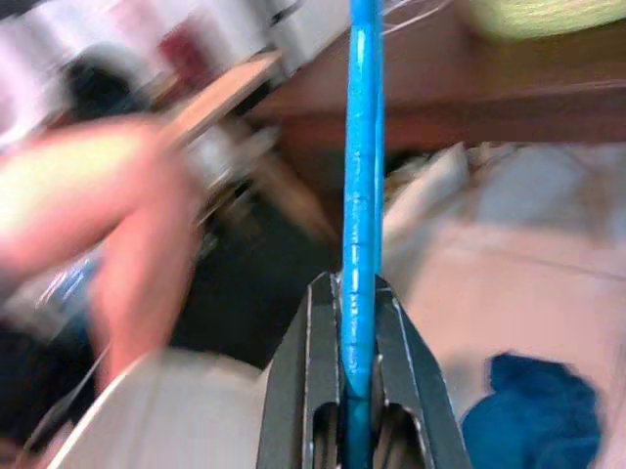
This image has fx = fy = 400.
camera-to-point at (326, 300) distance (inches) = 3
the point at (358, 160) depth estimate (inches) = 3
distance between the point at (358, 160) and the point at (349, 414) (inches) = 2
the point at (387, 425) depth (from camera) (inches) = 3
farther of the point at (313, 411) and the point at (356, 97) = point at (356, 97)
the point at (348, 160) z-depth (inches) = 3
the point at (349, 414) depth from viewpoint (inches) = 3
